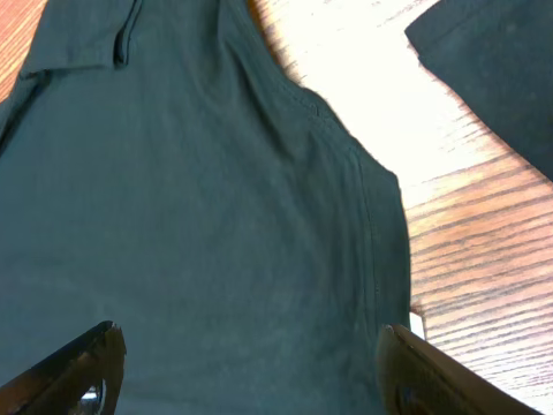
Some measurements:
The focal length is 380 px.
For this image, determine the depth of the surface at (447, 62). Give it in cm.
The camera is 19.5 centimetres from the surface at (447, 62).

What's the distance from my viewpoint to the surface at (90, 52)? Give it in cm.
27.5 centimetres or so.

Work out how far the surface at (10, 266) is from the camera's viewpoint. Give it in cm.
About 33.2 centimetres from the camera.

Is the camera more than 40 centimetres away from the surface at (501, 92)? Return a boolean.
False

